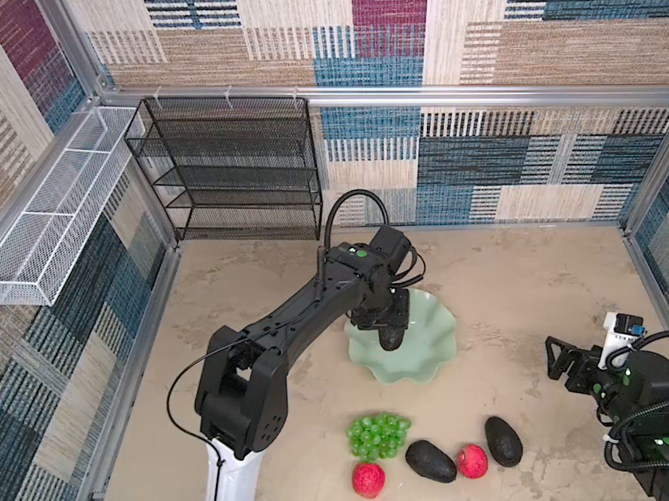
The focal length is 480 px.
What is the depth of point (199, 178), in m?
1.140
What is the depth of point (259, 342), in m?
0.540
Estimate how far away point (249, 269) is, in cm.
116.4
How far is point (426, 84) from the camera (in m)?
0.972
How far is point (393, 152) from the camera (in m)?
1.106
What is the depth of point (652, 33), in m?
0.896
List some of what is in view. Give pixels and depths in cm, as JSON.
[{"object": "black wire shelf rack", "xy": [244, 167], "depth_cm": 112.3}]
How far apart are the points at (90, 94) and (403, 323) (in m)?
0.752
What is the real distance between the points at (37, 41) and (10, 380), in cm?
56.0
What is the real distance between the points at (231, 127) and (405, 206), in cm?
45.1
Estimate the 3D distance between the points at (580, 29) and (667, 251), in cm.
55.1
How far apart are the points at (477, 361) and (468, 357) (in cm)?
2.3
